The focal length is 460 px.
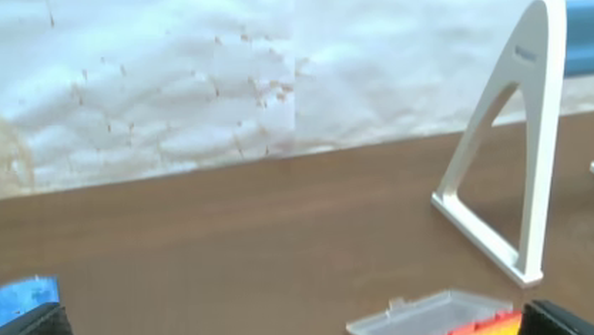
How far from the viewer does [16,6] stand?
50.4cm

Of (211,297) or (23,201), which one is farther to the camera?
(23,201)

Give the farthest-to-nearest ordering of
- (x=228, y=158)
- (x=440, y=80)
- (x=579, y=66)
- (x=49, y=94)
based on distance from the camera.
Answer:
(x=440, y=80)
(x=228, y=158)
(x=49, y=94)
(x=579, y=66)

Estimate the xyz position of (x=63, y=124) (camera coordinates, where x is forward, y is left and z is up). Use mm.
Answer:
(578, 298, 55)

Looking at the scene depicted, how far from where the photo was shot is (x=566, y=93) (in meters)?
0.879

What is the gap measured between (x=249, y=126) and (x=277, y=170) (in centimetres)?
7.5

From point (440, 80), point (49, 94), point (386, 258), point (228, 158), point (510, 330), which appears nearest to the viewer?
point (510, 330)

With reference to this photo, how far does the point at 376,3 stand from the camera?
2.166 feet

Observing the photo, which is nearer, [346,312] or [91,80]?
[346,312]

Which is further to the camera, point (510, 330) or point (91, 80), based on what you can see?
point (91, 80)

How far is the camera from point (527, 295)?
0.481 metres

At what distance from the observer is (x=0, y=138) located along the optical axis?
558 mm

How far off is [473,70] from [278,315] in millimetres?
548

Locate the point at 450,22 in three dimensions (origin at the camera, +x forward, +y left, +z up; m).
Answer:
(0.720, -0.239, 0.226)

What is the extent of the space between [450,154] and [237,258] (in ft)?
1.314

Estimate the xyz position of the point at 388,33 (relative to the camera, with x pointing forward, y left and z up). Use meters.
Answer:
(0.689, -0.135, 0.199)

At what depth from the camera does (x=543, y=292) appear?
1.590ft

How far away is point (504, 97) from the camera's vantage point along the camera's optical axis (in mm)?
484

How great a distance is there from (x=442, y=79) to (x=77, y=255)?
59.6 centimetres

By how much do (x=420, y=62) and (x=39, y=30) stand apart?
537 millimetres

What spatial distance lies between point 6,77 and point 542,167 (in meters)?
0.593

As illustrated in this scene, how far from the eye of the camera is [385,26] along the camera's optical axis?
2.236ft

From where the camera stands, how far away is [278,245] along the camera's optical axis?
532mm
